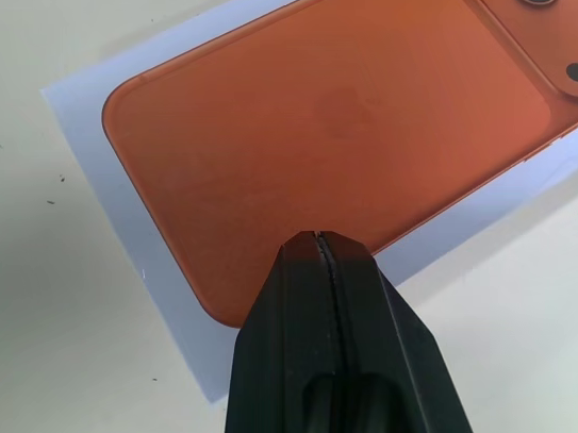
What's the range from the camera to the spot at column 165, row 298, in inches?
3.9 inches
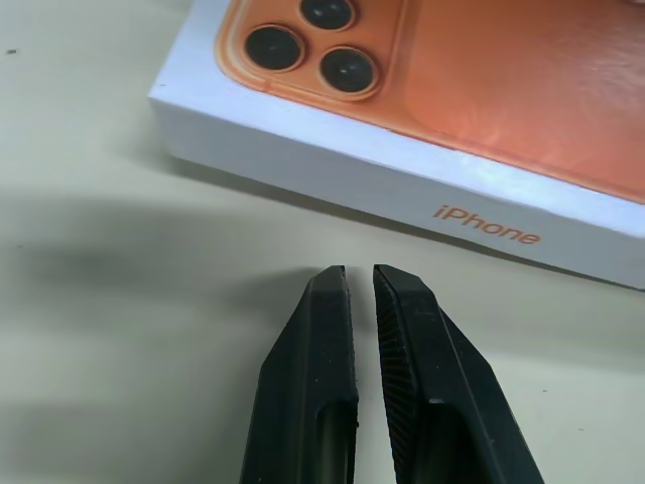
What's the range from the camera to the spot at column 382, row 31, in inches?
3.8 inches
